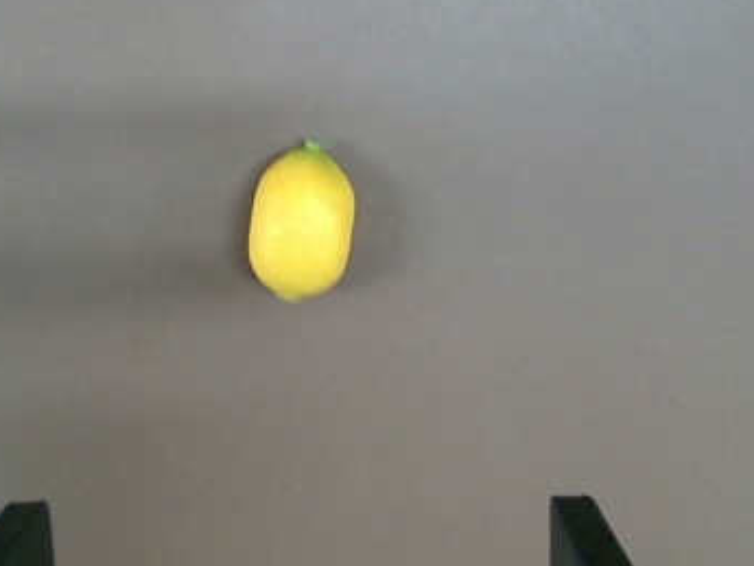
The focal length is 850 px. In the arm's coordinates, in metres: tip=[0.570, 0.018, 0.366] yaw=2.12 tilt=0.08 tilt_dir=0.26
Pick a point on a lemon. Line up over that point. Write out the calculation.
Lemon: pixel (302, 208)
Going straight down, the gripper lands at: (347, 199)
Gap right in the image ≈ -0.024 m
Gap up in the image ≈ -0.002 m
Image right, in the arm's axes = (cos(yaw), sin(yaw)) = (cos(2.12), sin(2.12)) = (-0.522, 0.853)
Image up, in the arm's axes = (-sin(yaw), cos(yaw)) = (-0.853, -0.522)
Move = gap right × image right + gap up × image up = -0.024 × (-0.522, 0.853) + (-0.002) × (-0.853, -0.522) = (0.014, -0.019) m
New position = tip + move = (0.570, 0.018) + (0.014, -0.019) = (0.584, -0.001) m
Length of the move = √(0.014² + (-0.019)²) = 0.024 m
Lined up before moving (within 0.02 m)? 0.024 ≥ 0.02, so no
